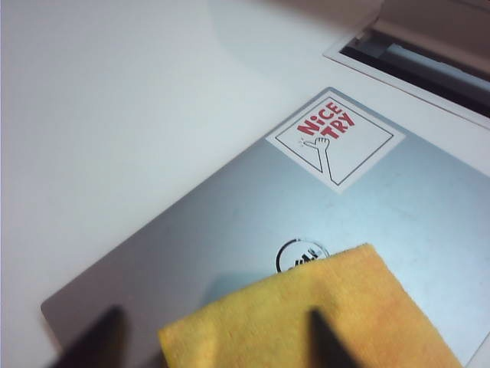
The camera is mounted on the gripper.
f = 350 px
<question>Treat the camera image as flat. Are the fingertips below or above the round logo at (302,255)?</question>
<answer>Below.</answer>
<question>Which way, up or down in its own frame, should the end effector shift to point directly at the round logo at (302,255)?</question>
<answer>Down.</answer>
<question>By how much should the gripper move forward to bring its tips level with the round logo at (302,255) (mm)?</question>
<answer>132 millimeters.</answer>
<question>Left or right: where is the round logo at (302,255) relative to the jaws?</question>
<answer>Right.</answer>
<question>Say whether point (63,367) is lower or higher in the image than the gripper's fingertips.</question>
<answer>Lower.</answer>
